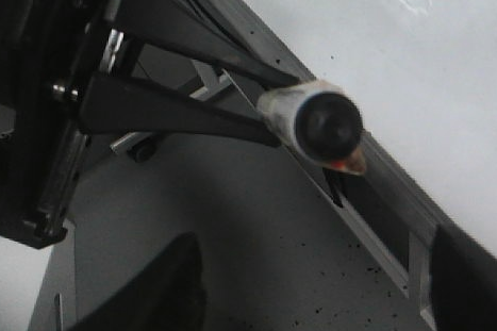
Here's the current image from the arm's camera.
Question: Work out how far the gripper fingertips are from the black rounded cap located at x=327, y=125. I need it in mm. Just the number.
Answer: 33

